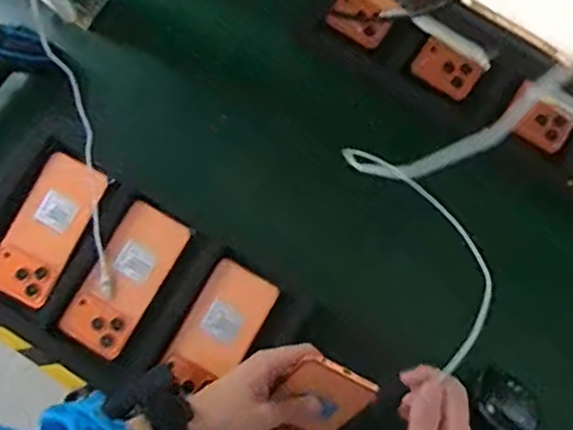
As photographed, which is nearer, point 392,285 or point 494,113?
point 392,285

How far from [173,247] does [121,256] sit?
0.192ft

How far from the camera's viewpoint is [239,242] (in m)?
0.718

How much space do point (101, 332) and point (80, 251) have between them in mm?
92

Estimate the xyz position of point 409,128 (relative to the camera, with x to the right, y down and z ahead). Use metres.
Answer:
(0.146, -0.102, 0.762)

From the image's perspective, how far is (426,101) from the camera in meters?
0.766

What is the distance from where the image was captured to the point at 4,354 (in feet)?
5.035

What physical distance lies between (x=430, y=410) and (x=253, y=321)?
0.240 metres

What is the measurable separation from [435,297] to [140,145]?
372 mm

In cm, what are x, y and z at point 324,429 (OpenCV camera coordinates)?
(3.7, 20.7, 62.2)

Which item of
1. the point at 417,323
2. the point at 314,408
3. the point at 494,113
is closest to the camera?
the point at 314,408

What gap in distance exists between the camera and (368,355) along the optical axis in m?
0.687

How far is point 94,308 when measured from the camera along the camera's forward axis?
714 millimetres

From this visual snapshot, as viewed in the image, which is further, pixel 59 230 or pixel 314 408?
pixel 59 230

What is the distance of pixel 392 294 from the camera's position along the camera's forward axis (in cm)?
68.9

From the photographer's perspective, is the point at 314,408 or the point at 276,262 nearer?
the point at 314,408

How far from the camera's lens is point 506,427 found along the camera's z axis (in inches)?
25.44

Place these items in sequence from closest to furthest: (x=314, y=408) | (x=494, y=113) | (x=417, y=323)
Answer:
(x=314, y=408) → (x=417, y=323) → (x=494, y=113)

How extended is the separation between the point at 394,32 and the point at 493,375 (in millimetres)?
408

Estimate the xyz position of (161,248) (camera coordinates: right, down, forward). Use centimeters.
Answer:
(-13.8, 3.7, 72.4)

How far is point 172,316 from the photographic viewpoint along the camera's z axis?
0.712 m

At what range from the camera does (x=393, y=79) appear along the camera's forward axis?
2.478 ft

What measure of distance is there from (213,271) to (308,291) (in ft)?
0.350
